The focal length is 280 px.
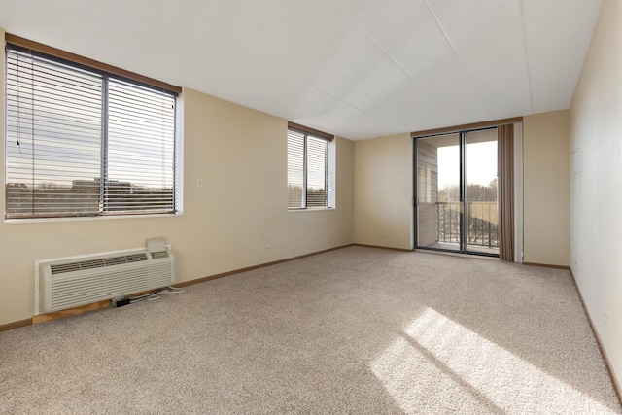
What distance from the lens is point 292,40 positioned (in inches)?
98.6

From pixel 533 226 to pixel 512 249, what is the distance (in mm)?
491

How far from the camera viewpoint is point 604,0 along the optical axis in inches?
77.4

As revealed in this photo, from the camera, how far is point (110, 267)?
287 cm

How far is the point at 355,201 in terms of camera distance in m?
6.72

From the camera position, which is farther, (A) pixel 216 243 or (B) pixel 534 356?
(A) pixel 216 243

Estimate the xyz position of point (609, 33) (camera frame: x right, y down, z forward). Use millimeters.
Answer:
(1957, -1139, 1853)

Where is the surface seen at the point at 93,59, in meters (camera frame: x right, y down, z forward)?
(-2.20, -1.50, 2.87)

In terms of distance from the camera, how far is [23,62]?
8.45 feet

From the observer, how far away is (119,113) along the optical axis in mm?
3156

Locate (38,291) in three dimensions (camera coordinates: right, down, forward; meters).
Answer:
(-2.45, 0.75, 2.54)

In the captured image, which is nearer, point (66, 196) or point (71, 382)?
point (71, 382)

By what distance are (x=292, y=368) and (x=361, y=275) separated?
2.42 meters

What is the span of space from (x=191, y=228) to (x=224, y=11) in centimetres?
249

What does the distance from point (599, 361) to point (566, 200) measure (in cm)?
335

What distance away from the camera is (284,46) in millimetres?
2600

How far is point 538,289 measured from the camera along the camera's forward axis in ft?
11.2

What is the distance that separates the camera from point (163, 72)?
10.3 feet

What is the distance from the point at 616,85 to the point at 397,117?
10.4 feet

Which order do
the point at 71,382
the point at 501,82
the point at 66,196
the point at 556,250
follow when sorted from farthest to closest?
1. the point at 556,250
2. the point at 501,82
3. the point at 66,196
4. the point at 71,382

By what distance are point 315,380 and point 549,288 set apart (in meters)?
3.39

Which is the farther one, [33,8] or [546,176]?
[546,176]

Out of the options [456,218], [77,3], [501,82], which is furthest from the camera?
[456,218]
